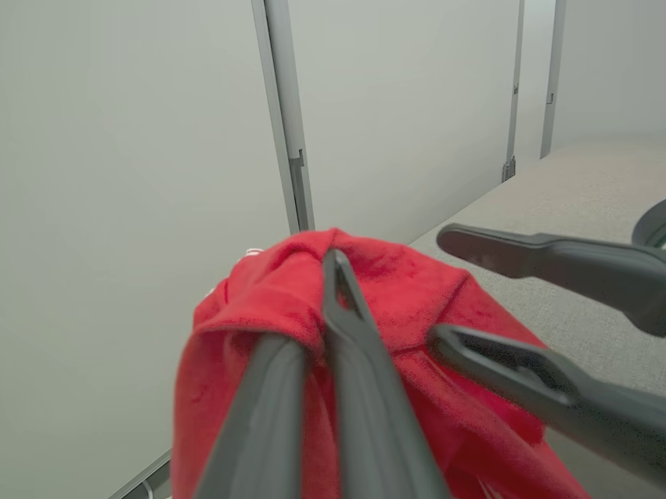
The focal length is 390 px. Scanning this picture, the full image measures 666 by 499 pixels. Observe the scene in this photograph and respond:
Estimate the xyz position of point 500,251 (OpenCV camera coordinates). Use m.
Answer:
(0.053, 0.001, 0.122)

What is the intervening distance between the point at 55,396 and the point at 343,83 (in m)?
0.72

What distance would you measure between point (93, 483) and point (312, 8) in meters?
0.86

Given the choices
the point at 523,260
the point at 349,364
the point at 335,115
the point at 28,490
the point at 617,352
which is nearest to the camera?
the point at 349,364

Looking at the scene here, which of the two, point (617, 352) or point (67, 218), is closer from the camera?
point (617, 352)

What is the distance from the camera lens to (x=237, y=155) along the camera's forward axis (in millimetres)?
634

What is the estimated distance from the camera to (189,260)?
0.61 meters

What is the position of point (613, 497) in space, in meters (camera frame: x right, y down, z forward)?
(0.271, 0.240, 0.369)

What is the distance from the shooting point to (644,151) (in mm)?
940

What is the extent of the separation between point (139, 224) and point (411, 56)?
73.9cm

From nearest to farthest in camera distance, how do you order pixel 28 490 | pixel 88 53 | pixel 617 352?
pixel 617 352
pixel 88 53
pixel 28 490

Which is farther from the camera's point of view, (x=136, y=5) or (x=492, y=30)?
(x=492, y=30)

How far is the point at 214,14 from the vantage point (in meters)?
0.55

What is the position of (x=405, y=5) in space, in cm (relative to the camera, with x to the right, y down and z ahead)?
(16.5, -56.0, 85.6)

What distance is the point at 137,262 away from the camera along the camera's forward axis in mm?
550

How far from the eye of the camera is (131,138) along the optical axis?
0.51 meters

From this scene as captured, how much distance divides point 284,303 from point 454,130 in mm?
1208

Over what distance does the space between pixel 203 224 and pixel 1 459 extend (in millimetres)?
406

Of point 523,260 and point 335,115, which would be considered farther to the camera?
point 335,115

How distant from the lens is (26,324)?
0.46 meters

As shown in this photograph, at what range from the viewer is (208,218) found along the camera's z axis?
0.62 metres

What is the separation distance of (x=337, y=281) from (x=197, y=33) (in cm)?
58.6

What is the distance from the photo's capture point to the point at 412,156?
102.7 centimetres
